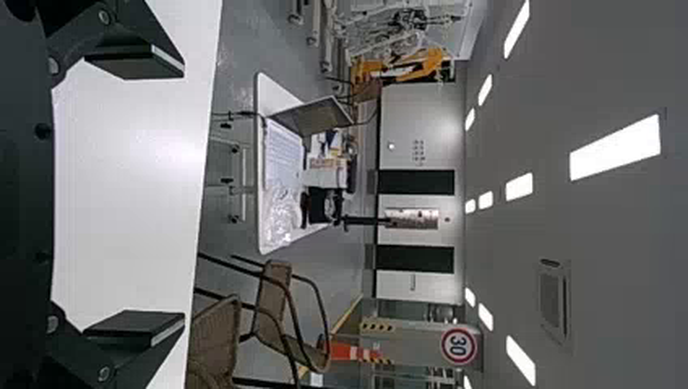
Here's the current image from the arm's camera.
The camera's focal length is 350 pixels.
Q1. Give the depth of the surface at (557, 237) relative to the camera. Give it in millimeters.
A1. The surface at (557, 237) sits about 3740 mm away.

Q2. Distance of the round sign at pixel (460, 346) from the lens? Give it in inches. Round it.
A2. Maybe 174 in.

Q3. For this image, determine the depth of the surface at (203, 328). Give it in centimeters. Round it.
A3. Maybe 136 cm.

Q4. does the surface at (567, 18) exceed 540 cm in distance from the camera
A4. No

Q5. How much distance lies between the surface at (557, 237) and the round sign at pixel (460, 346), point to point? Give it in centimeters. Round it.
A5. approx 181 cm

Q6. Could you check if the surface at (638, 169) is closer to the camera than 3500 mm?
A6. Yes

